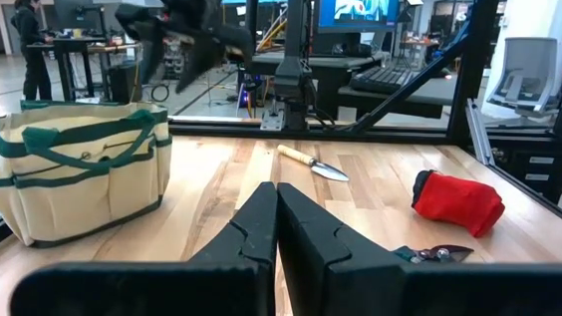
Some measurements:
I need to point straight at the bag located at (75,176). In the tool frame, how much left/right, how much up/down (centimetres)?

Left: 19.5 cm, then down: 9.9 cm

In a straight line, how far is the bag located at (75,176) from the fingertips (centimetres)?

Approx. 30.5 cm

